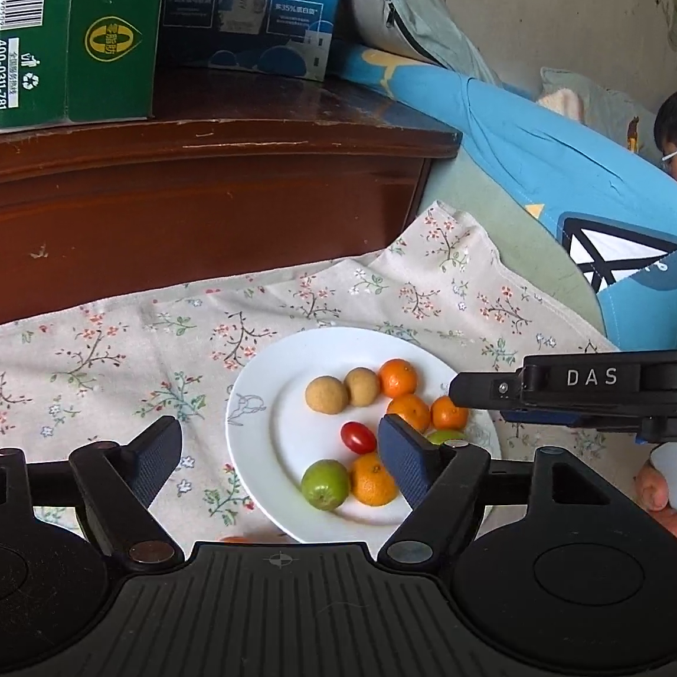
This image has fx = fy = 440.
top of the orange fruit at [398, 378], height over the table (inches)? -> Approx. 1.0 inches.
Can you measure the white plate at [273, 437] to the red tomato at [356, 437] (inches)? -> Approx. 2.2 inches.
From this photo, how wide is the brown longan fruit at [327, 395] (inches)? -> Approx. 1.2 inches.
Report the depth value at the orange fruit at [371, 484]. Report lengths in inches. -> Approx. 9.7 inches.
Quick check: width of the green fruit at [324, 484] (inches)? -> Approx. 1.1 inches.
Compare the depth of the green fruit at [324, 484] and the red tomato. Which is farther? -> The red tomato.
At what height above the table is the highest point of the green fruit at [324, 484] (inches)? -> Approx. 1.3 inches.
